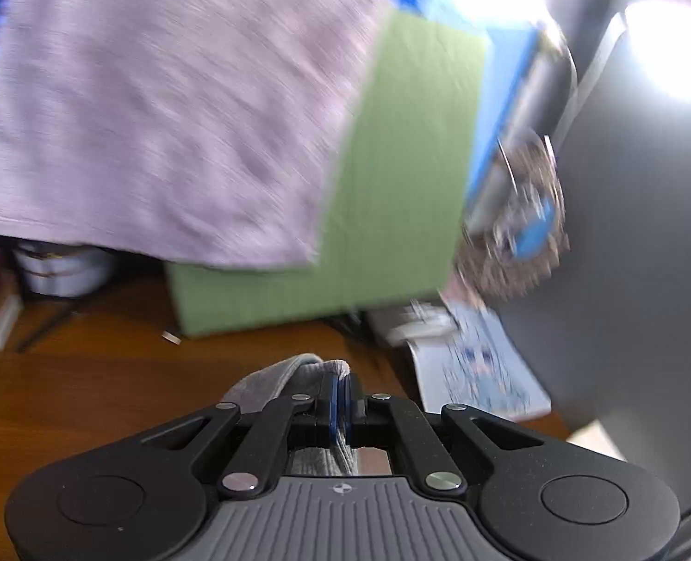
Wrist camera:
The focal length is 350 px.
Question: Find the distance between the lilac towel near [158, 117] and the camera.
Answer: 19.9 cm

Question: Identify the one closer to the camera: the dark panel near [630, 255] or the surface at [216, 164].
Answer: The surface at [216, 164]

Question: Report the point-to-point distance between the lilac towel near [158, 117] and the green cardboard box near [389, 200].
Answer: 21.2 cm

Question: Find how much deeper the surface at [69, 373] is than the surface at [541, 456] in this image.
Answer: 15.9 cm

